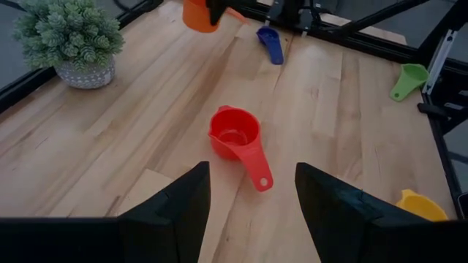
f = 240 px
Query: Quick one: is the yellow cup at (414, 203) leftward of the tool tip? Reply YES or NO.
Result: NO
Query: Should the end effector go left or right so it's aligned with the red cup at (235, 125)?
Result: Left, no doubt.
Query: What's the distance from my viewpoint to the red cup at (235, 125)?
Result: I'd estimate 39.8 cm.
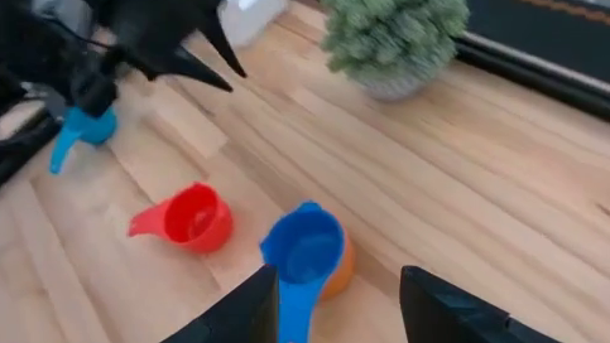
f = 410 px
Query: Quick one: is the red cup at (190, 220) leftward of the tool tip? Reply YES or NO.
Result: YES
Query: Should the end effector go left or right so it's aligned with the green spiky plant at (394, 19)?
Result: Right, no doubt.
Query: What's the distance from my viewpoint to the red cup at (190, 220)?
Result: I'd estimate 49.9 cm.
